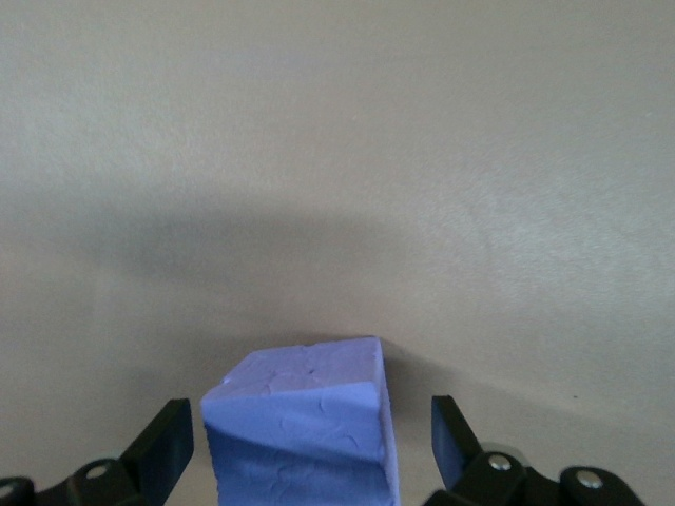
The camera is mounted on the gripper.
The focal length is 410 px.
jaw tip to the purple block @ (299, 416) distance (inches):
1.6
